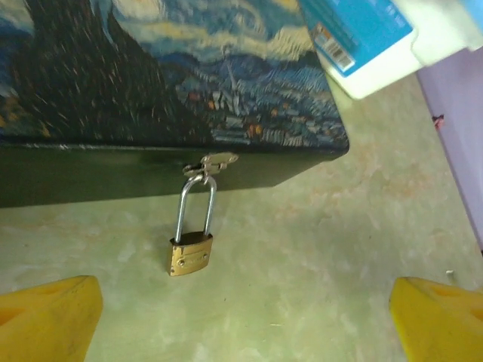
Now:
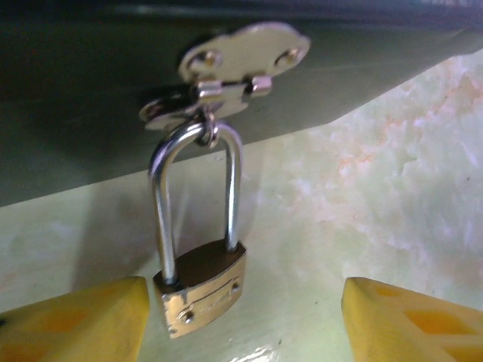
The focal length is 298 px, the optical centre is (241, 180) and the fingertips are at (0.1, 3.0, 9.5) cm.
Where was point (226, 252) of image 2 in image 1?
[203, 235]
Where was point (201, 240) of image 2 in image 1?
[192, 230]
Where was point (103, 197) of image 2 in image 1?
[148, 204]
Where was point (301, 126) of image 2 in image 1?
[254, 185]
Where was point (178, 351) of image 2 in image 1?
[172, 286]
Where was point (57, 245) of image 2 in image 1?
[125, 222]
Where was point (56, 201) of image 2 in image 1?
[128, 202]
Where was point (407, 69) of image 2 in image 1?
[297, 164]
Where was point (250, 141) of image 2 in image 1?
[224, 189]
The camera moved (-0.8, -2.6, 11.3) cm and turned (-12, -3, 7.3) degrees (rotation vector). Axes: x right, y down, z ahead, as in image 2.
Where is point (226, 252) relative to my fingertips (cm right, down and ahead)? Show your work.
Same point in image 1: (203, 235)
Lens distortion: small
Without the rotation = (203, 235) rotated by (12, 3, -7.3) degrees = (222, 175)
Parallax in y = 175 - 252 = -77 px
Pixels from centre = 175 - 180 = -5 px
Depth = (focal length · move down - pixels from centre · move ahead) / parallax = (298 · (-2.6) - (-5) · 11.3) / (-77) = (-774.8 - (-56.5)) / (-77) = -718.3 / (-77) = 9.3 cm
Right of the camera = (x - centre x) · depth / focal length = (226 - 241) · 9.3 / 298 = -0.5 cm
Down from the camera = (y - centre y) · depth / focal length = (252 - 180) · 9.3 / 298 = 2.2 cm
Offset = (right, down, depth) - fingertips = (-0.5, 2.2, 9.3) - (0.1, 3.0, 9.5) = (-0.6, -0.8, -0.2) cm
Between the fingers? yes
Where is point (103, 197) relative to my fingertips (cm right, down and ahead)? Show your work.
Same point in image 1: (148, 204)
Lens distortion: small
Without the rotation = (148, 204) rotated by (12, 3, -7.3) degrees = (165, 152)
Parallax in x = 165 - 103 = 62 px
Pixels from centre = 165 - 241 = -76 px
Depth = (focal length · move right - pixels from centre · move ahead) / parallax = (298 · (-0.8) - (-76) · 11.3) / 62 = (-238.4 - (-858.8)) / 62 = 620.4 / 62 = 10.0 cm
Right of the camera = (x - centre x) · depth / focal length = (103 - 241) · 10.0 / 298 = -4.6 cm
Down from the camera = (y - centre y) · depth / focal length = (197 - 180) · 10.0 / 298 = 0.6 cm
Offset = (right, down, depth) - fingertips = (-4.6, 0.6, 10.0) - (0.1, 3.0, 9.5) = (-4.7, -2.4, 0.5) cm
Between the fingers? no
